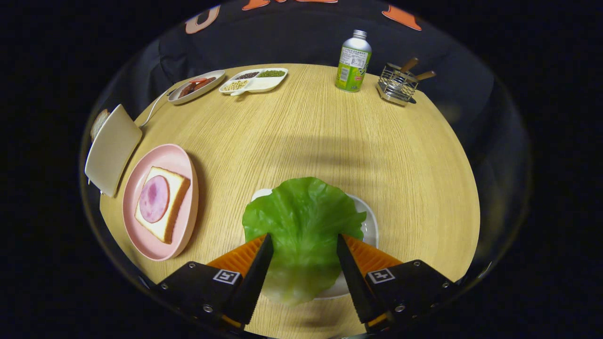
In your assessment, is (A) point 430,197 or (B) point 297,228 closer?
(B) point 297,228

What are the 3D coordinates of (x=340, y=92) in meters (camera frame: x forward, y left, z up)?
(0.292, -0.079, 0.215)

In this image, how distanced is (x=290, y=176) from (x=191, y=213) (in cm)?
13.4

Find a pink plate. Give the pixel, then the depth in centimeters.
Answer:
[181, 162], 17.7 centimeters

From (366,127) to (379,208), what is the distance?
15.6 centimetres

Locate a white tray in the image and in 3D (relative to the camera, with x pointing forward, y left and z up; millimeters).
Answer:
[370, 226], at (154, -72, -65)

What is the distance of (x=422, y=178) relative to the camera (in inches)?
7.66

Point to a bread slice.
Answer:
[99, 123]

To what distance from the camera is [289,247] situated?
5.05 inches

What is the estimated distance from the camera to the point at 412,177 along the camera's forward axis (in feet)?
0.64

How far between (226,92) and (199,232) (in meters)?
0.34

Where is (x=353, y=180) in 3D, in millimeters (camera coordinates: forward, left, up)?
(193, -61, -7)

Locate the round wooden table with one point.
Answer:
[320, 136]

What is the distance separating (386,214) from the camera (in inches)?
6.73

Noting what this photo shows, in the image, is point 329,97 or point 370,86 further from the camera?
point 370,86

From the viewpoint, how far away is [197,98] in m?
0.30

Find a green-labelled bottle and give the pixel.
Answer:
(353, 61)

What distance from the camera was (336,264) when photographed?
12.3 centimetres

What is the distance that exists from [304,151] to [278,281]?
7.27 inches

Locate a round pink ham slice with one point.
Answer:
[154, 198]

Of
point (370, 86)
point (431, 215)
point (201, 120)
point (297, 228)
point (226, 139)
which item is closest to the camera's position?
point (297, 228)

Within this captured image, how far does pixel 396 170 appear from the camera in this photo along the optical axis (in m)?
0.20

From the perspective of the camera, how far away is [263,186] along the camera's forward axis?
0.19 metres
